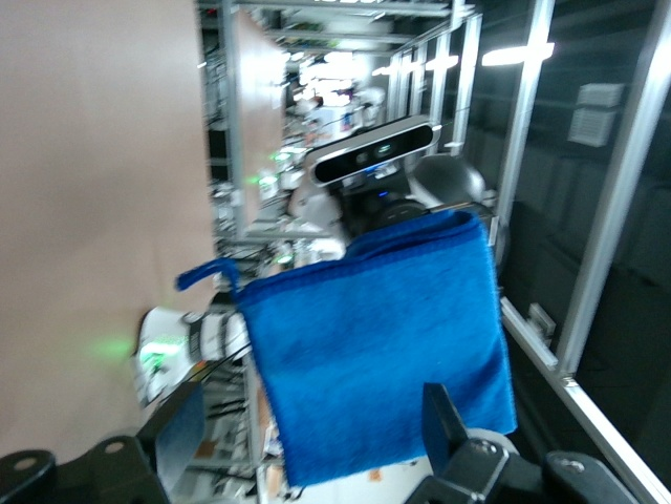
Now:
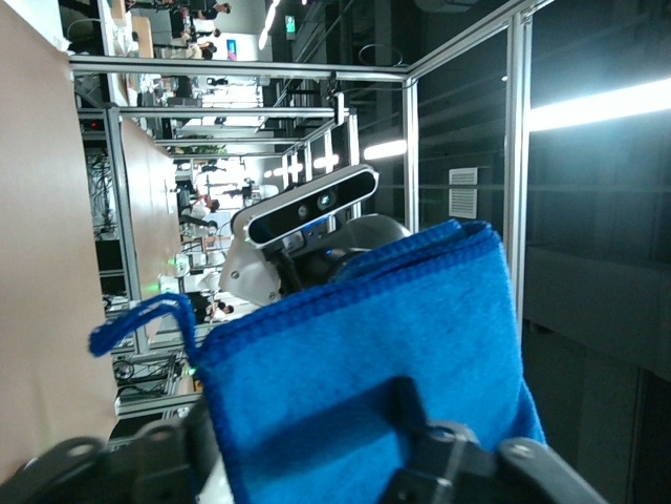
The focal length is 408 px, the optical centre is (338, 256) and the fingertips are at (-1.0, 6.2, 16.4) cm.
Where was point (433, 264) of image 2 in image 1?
[417, 249]
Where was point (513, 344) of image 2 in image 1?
[488, 310]
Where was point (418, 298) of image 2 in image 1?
[402, 274]
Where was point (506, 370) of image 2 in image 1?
[479, 328]
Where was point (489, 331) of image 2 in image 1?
[463, 299]
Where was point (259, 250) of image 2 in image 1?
[321, 187]
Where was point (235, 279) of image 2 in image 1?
[302, 206]
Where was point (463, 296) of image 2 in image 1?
[442, 274]
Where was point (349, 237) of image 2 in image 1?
[406, 181]
